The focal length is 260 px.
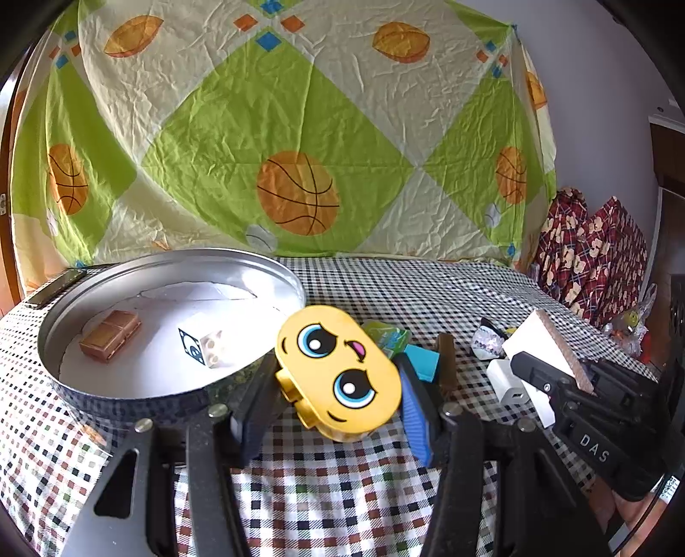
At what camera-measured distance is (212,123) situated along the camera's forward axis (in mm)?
349

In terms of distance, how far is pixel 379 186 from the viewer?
0.480m

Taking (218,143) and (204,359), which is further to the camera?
(218,143)

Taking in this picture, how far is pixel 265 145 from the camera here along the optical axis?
39.4 centimetres

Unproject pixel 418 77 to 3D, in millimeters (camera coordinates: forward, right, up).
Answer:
(390, 174, 451)

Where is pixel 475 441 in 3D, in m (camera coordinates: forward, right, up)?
(0.060, 0.042, -0.044)

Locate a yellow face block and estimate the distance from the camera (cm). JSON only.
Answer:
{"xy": [338, 377], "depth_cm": 10.1}

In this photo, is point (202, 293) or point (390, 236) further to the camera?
point (390, 236)

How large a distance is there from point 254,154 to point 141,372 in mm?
381

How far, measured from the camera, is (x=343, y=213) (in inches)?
19.27

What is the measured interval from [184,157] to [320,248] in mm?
324

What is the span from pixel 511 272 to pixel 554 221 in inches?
13.46

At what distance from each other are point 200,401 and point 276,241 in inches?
16.45

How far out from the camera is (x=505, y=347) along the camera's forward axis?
0.167m

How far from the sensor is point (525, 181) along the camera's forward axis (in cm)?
53.7

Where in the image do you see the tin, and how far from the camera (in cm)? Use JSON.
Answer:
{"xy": [129, 403], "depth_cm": 9.0}

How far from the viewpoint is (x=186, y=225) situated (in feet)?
1.435

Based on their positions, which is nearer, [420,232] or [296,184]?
[296,184]

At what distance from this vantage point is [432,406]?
0.261 feet
